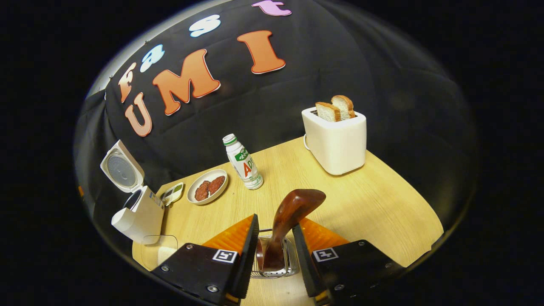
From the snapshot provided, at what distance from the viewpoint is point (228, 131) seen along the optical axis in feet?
2.098

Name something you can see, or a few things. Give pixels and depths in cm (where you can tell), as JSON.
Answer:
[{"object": "brown wooden spoon", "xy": [293, 208], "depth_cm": 9.2}, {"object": "wire chopstick holder", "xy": [272, 272]}, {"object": "cooker", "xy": [140, 214]}, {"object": "bottle", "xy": [244, 163], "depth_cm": 35.5}, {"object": "wooden table", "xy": [374, 204], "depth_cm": 20.7}, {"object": "clear container", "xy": [159, 250]}]

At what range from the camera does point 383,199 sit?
0.203 metres

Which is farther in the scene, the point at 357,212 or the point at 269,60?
the point at 269,60

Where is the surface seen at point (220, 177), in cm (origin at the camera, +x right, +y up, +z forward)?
(-20.8, -9.8, 50.7)

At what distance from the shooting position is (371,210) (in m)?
0.198

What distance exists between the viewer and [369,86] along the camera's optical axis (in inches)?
19.34

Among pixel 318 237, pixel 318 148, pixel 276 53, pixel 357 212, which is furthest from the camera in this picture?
pixel 276 53

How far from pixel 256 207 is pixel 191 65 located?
0.741 metres

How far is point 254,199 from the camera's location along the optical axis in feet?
1.200

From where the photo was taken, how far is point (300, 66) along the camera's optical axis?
1.593ft

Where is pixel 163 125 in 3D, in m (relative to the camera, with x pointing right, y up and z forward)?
(-0.612, 0.194, 0.560)

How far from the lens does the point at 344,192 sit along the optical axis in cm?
27.1

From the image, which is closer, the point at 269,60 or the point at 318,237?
the point at 318,237

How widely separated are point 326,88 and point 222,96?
491 mm

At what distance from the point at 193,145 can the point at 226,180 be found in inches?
14.86

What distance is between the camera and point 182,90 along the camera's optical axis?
0.489 metres
